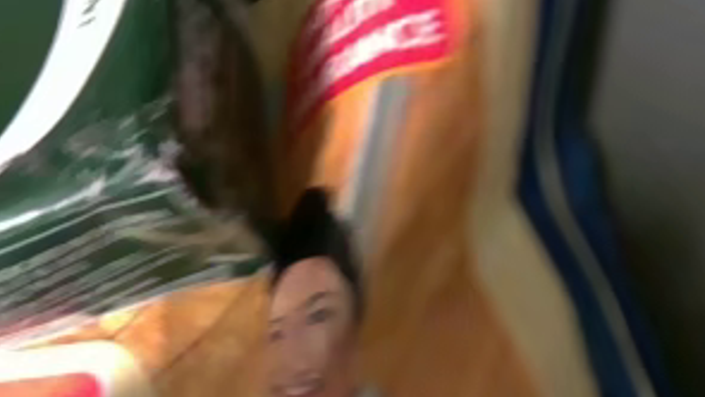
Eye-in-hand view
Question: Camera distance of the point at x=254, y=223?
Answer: 85 mm

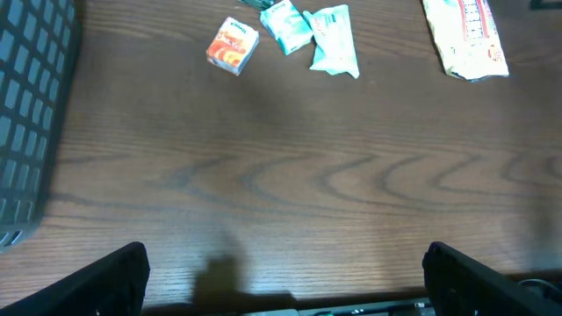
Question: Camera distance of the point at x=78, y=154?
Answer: 374 mm

